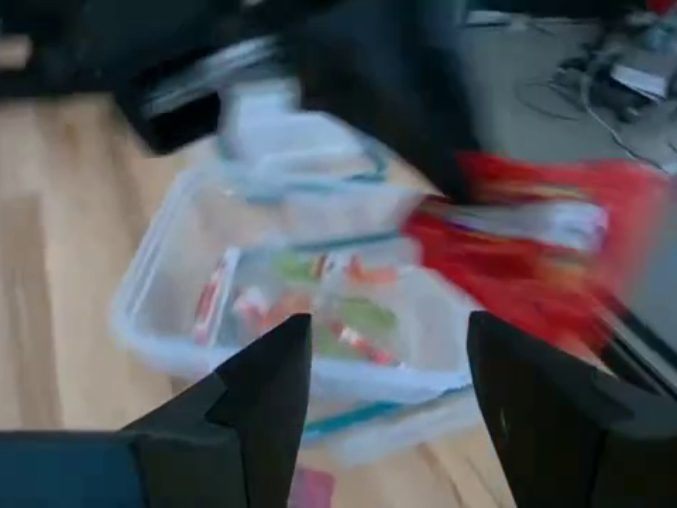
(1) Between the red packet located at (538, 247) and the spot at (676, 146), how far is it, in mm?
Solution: 2814 millimeters
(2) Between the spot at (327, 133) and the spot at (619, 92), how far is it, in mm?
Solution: 2684 millimeters
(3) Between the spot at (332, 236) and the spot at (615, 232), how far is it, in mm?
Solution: 337 millimeters
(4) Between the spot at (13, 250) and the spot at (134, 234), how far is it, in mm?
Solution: 96 millimeters
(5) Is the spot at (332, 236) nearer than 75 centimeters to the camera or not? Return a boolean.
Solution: True
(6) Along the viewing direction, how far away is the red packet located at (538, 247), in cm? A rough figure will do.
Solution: 14 centimeters
